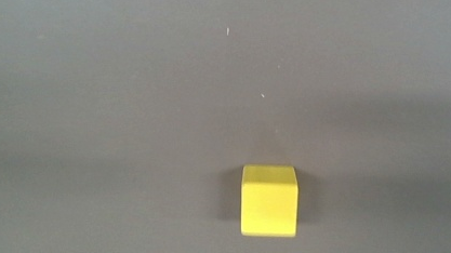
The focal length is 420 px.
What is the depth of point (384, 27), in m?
0.378
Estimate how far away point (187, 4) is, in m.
0.377
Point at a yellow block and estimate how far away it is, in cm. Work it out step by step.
Position in the image: (269, 185)
Edges: (269, 165), (269, 236)
Span in the image = 236 − 165 = 71 px
Actual span ≈ 6.5 cm
Distance from the camera = focal length × actual span ÷ span in the image = 420 × 6.5 ÷ 71 = 38.5 cm
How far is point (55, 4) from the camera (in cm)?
37.9
